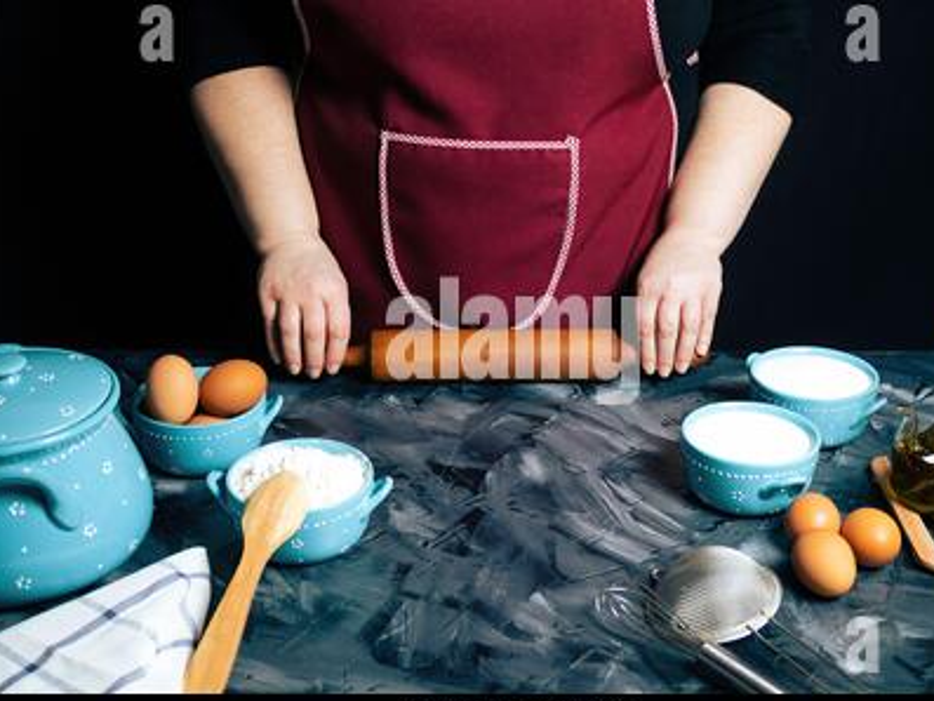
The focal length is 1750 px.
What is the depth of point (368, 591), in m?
1.349
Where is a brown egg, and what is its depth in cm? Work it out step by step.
Pixel: (824, 563)
Edges: (803, 535), (845, 593)
Size in the image = √((845 - 803)² + (593 - 535)²) = 72 px
Physical size ≈ 5.5 cm
Distance = focal length × physical size / size in the image = 1750 × 5.5 / 72 = 133.7 cm
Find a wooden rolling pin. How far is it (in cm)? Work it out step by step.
Pixel: (492, 356)
Edges: (344, 358), (636, 356)
Size in the image = √((636 - 344)² + (358 - 356)²) = 292 px
Physical size ≈ 27.0 cm
Distance = focal length × physical size / size in the image = 1750 × 27.0 / 292 = 161.8 cm
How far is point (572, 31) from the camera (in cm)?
171.0
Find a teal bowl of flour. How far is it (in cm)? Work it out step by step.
Pixel: (325, 492)
Edges: (210, 473), (377, 506)
Size in the image = √((377 - 210)² + (506 - 473)²) = 170 px
Physical size ≈ 13.7 cm
Distance = focal length × physical size / size in the image = 1750 × 13.7 / 170 = 141.0 cm
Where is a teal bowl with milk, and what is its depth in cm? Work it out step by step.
Pixel: (819, 389)
Edges: (749, 361), (878, 410)
Size in the image = √((878 - 749)² + (410 - 361)²) = 138 px
Physical size ≈ 12.4 cm
Distance = focal length × physical size / size in the image = 1750 × 12.4 / 138 = 157.2 cm
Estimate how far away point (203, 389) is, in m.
1.509
